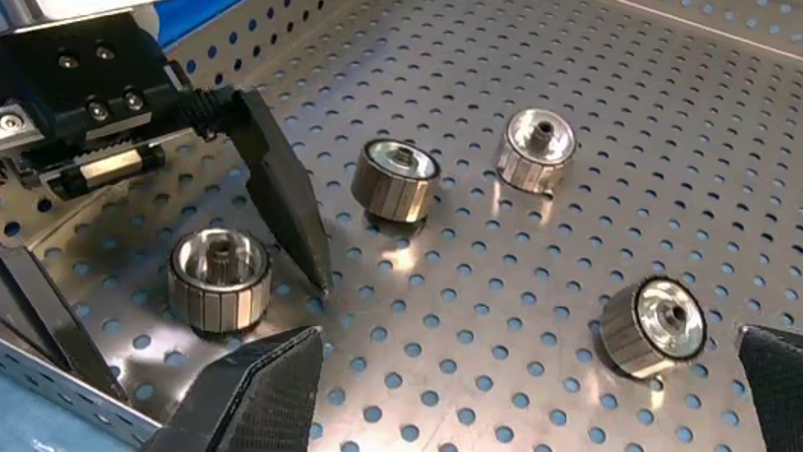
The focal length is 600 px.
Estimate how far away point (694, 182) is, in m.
0.31
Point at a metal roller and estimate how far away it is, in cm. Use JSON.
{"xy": [217, 266], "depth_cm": 22.3}
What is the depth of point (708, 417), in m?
0.23
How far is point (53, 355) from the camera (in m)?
0.17
